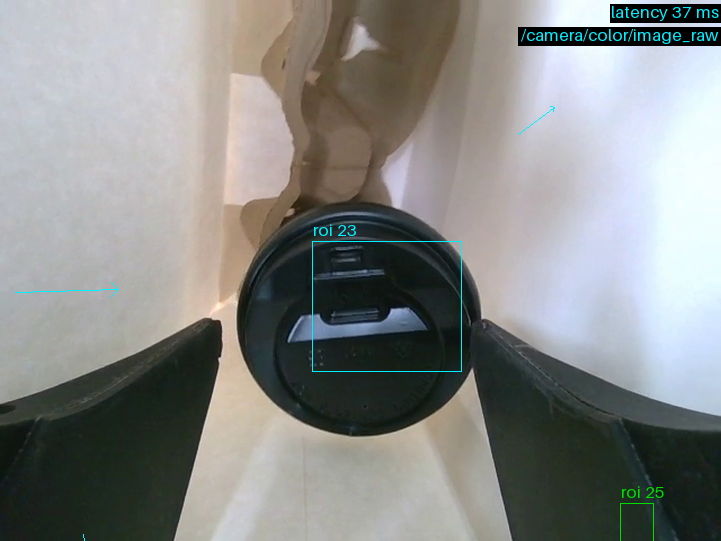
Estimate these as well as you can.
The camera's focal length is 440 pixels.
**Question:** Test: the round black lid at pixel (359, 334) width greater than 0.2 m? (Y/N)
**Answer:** N

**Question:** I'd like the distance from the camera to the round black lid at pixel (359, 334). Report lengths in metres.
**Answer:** It's roughly 0.141 m from the lens.

